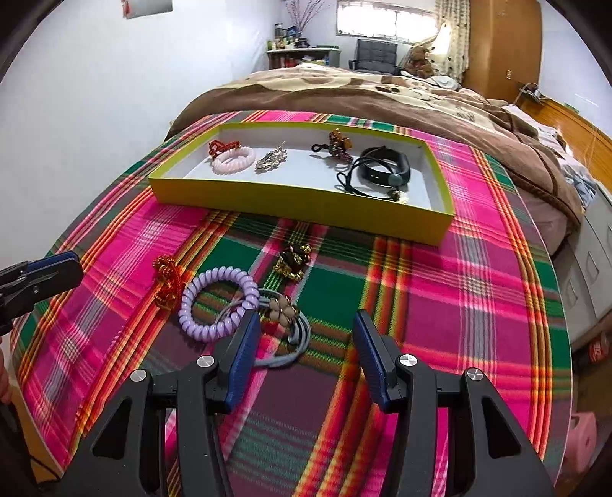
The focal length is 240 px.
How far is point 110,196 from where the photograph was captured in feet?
0.792

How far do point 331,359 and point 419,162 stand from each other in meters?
0.243

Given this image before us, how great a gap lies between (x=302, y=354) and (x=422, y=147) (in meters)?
0.259

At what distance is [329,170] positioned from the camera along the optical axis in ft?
0.768

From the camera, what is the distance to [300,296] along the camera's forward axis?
0.473 ft

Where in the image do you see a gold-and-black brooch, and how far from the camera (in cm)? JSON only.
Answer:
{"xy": [293, 262], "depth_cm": 14.8}

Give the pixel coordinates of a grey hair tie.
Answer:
(297,340)

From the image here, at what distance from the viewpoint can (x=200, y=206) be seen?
202 millimetres

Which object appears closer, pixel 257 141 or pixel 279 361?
pixel 279 361

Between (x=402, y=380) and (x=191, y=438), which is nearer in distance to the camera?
(x=191, y=438)

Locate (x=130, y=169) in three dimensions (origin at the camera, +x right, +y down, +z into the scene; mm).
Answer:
(-278, -140, 283)

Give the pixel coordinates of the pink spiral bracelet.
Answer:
[234, 159]

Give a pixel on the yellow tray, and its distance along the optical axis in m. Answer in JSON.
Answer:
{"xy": [302, 208], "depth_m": 0.175}

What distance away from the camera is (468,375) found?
0.203 ft

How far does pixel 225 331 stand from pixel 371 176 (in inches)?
7.34

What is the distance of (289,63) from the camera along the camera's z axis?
6.599 ft

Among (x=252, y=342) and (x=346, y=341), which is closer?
(x=252, y=342)

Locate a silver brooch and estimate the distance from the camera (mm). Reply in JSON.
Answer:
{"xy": [272, 158], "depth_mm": 246}

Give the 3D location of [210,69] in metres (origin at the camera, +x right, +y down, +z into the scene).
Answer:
(-0.760, -1.531, 1.350)

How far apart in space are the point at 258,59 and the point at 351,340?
9.113 feet

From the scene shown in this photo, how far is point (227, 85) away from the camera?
2.551ft

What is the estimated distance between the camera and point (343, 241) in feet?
0.564

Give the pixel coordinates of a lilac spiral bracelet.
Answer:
[218,304]
